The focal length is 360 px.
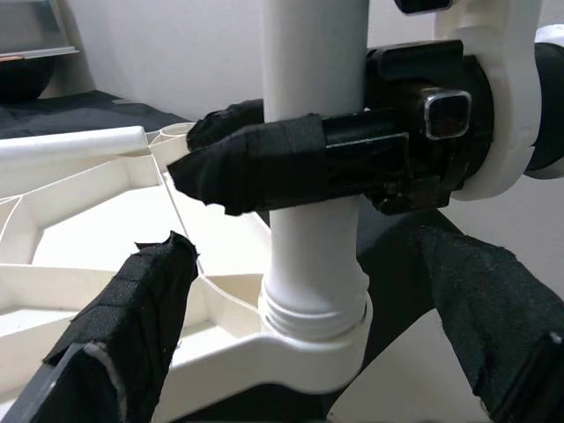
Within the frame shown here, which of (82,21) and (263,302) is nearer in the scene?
(263,302)

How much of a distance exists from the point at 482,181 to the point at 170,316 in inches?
4.00

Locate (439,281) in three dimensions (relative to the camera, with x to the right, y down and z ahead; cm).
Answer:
(3.9, 1.8, 9.0)

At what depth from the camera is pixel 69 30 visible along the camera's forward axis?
0.84 metres

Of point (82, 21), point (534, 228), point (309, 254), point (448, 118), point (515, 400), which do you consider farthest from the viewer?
point (82, 21)

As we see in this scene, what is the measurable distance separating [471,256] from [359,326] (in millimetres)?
88

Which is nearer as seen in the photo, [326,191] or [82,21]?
[326,191]

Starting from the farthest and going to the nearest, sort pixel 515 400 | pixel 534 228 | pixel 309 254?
pixel 534 228, pixel 309 254, pixel 515 400

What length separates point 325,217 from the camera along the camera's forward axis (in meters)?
0.12

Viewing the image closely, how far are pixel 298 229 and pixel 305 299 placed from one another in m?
0.03

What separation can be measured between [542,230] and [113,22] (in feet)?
3.05

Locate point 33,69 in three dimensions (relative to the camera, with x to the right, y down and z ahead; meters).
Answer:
(-0.582, -0.330, 0.825)

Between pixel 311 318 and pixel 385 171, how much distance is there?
0.07 meters

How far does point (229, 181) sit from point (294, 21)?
0.153ft

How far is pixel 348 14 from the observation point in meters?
0.10

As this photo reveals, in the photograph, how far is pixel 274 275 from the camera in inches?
5.89

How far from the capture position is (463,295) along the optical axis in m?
0.08

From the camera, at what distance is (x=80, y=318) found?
0.07 m

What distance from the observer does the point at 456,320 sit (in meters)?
0.08

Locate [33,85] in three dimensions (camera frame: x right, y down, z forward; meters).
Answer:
(-0.587, -0.297, 0.834)

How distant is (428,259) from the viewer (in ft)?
0.32

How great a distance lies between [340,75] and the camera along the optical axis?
10.0 centimetres

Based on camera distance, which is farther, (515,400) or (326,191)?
(326,191)
